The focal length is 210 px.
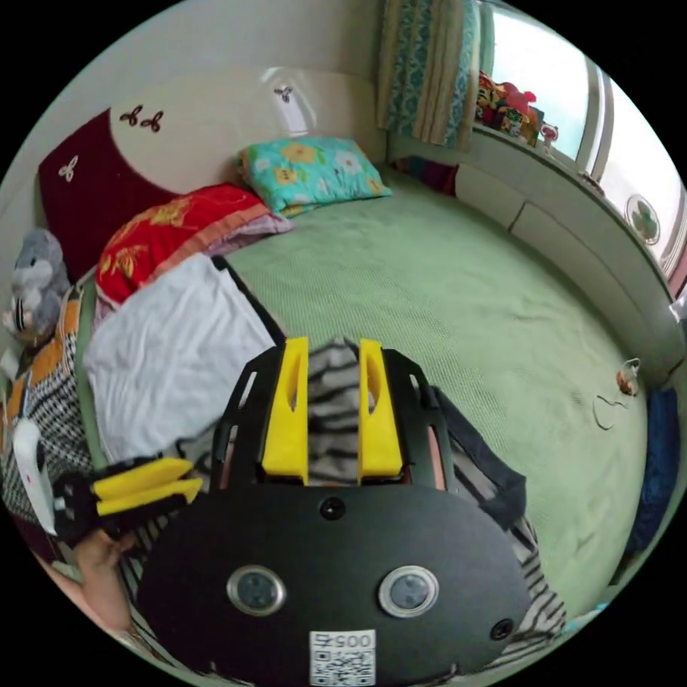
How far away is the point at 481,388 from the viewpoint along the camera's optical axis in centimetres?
34.4

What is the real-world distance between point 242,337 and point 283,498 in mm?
316

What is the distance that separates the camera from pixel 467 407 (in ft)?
1.054

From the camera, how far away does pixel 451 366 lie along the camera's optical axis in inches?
14.37

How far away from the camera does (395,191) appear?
91.1cm

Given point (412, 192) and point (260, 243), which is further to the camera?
point (412, 192)

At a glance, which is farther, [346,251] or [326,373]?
[346,251]

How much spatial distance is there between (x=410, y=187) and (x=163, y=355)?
1.341 m

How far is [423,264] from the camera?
0.551 meters

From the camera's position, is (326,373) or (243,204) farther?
(243,204)

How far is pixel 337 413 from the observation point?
0.883 feet

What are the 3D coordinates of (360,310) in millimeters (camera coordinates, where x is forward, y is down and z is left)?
(429, -69, -34)

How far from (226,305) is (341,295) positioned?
23.9 centimetres

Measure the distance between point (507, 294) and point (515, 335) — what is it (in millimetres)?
177

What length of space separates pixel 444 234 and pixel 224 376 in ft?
2.740

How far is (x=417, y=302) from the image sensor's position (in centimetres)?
45.7

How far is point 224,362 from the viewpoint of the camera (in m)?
0.299

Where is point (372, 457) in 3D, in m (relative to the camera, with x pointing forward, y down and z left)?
(0.062, 0.036, -0.009)

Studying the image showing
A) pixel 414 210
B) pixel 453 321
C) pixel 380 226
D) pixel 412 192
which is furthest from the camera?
pixel 412 192

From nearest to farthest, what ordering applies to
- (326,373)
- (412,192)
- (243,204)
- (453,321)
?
1. (326,373)
2. (453,321)
3. (243,204)
4. (412,192)

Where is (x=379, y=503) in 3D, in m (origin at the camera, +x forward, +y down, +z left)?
(0.045, 0.041, -0.010)

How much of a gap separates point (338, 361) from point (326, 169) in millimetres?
810

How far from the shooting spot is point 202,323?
31.1cm
